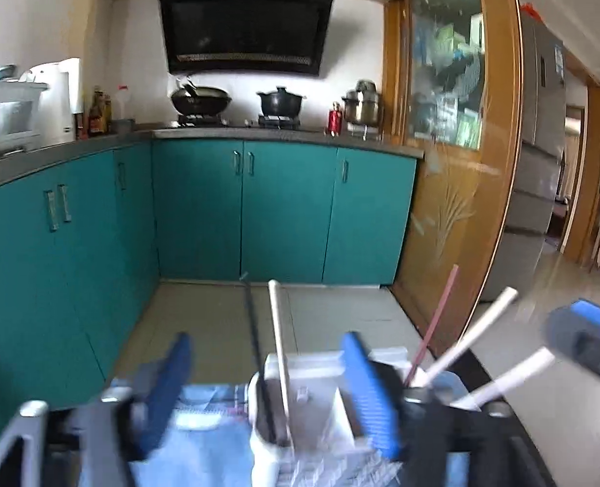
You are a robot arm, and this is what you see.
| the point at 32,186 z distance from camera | 43 cm |
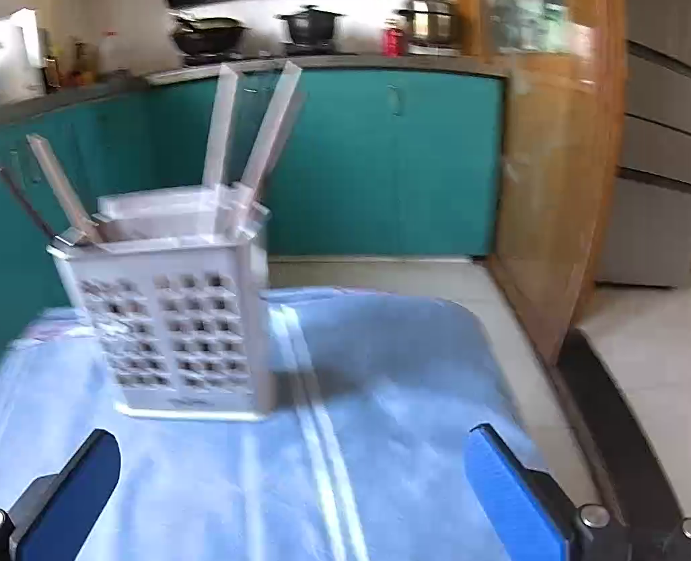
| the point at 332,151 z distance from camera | 142 cm |
